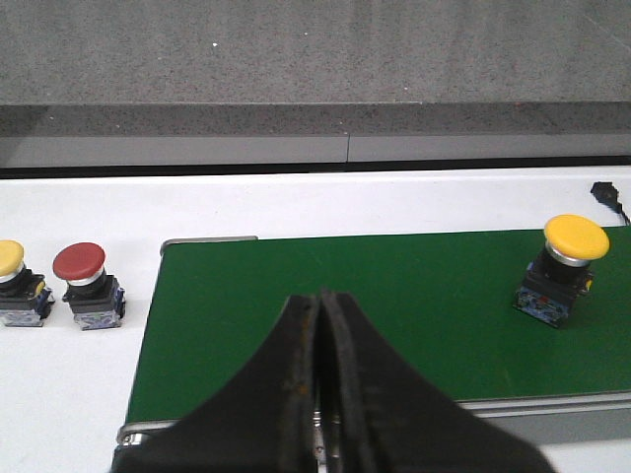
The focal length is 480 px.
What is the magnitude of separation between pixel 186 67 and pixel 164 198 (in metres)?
0.162

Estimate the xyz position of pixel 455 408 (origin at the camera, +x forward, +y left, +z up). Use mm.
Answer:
(69, -20, -27)

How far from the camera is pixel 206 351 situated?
329mm

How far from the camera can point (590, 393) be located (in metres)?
0.310

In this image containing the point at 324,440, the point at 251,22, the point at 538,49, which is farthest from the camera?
the point at 251,22

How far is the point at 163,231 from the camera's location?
20.15 inches

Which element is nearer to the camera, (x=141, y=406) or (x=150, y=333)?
(x=141, y=406)

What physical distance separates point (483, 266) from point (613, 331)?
9.7 cm

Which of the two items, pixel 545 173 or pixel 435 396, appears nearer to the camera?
pixel 435 396

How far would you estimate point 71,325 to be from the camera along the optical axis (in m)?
0.424

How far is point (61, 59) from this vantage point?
591 mm

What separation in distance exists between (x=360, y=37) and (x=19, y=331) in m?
0.524

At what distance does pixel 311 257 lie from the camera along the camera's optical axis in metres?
0.393

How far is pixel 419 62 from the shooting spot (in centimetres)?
60.5

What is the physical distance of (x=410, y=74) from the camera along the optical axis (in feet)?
1.898

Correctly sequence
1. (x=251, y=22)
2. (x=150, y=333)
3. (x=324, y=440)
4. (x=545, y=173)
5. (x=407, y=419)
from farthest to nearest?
1. (x=251, y=22)
2. (x=545, y=173)
3. (x=150, y=333)
4. (x=324, y=440)
5. (x=407, y=419)

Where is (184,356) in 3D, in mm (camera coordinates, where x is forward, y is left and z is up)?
(325, 88, -95)

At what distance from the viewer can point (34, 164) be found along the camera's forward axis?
57.3 centimetres

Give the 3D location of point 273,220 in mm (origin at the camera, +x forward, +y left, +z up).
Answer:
(526, 47, -6)

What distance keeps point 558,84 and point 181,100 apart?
428 millimetres

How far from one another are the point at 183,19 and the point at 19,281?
17.83 inches

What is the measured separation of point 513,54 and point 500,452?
65.3cm

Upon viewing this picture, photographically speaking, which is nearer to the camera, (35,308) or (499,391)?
(499,391)
